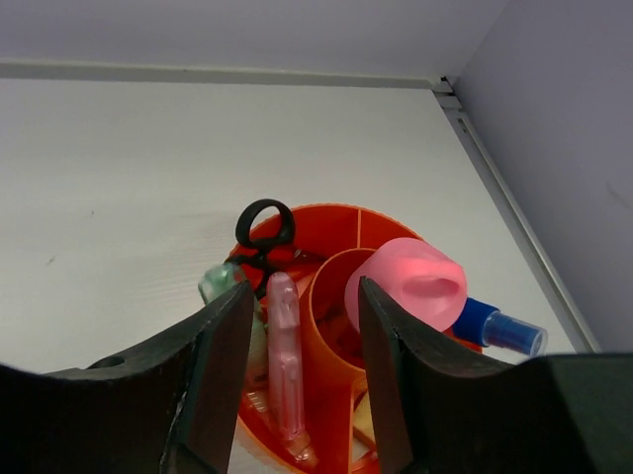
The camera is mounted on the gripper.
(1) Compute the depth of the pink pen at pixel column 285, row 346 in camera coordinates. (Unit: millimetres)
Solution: ~175 millimetres
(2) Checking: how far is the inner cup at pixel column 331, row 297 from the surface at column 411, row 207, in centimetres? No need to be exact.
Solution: ~21 centimetres
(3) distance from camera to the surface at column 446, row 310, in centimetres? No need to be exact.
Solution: ~16 centimetres
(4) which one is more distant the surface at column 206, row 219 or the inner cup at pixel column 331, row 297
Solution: the surface at column 206, row 219
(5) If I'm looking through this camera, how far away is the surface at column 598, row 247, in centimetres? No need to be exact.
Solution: ~38 centimetres
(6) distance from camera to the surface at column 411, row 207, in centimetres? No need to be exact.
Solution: ~38 centimetres
